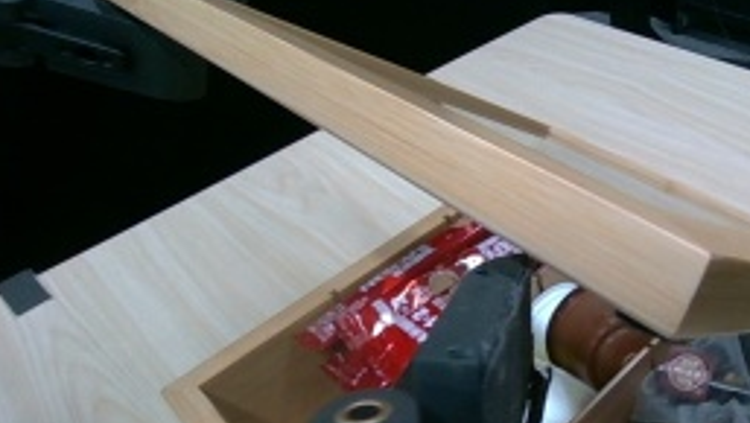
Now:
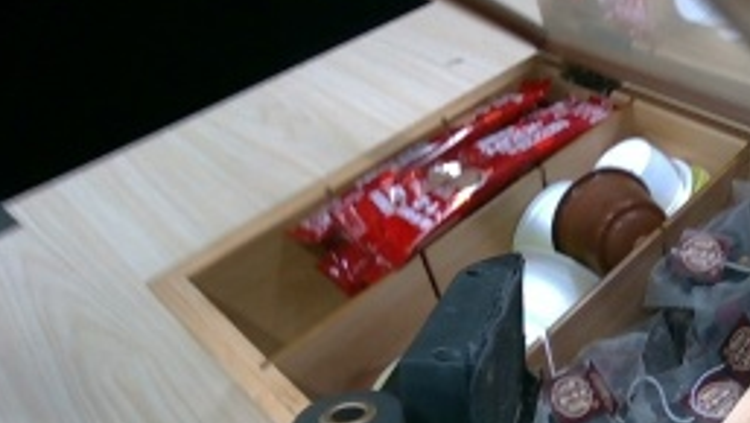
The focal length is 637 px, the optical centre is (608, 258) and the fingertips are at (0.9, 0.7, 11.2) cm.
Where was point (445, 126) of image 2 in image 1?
[446, 226]
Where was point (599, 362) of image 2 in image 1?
out of view
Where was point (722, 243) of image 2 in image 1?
[707, 362]
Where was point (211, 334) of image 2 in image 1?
out of view
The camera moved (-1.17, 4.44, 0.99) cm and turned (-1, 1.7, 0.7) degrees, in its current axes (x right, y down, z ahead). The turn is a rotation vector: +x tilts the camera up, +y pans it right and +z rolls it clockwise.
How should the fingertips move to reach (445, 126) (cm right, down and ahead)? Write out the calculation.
Match in image 1: (446, 226)
Lens distortion: small
Corrected for the turn = (446, 226) rotated by (1, -1.7, -0.7) degrees = (425, 217)
Shift in y = 217 - 126 = 91 px
Pixels from centre = 217 - 258 = -41 px
Depth = (focal length · move down - pixels from centre · move ahead) / shift = (637 · 4.44 - (-41) · 0.99) / 91 = (2828.28 - (-40.59)) / 91 = 2868.87 / 91 = 31.5 cm
Right of the camera = (x - centre x) · depth / focal length = (445 - 608) · 31.5 / 637 = -8.1 cm
Down from the camera = (y - centre y) · depth / focal length = (126 - 258) · 31.5 / 637 = -6.5 cm
From the fingertips = (right, down, depth) - fingertips = (-8.1, -6.5, 31.5) - (0.9, 0.7, 11.2) = (-9.0, -7.2, 20.3) cm
Is that point where the fingertips would close? no
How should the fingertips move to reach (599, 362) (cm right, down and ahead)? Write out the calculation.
Match in image 1: out of view, so can't triangulate
Estimated depth ≈ 23.1 cm
Right of the camera = (x - centre x) · depth / focal length = (599 - 608) · 23.1 / 637 = -0.3 cm
Down from the camera = (y - centre y) · depth / focal length = (362 - 258) · 23.1 / 637 = 3.8 cm
From the fingertips = (right, down, depth) - fingertips = (-0.3, 3.8, 23.1) - (0.9, 0.7, 11.2) = (-1.2, 3.1, 11.9) cm
Is that point where the fingertips would close? no
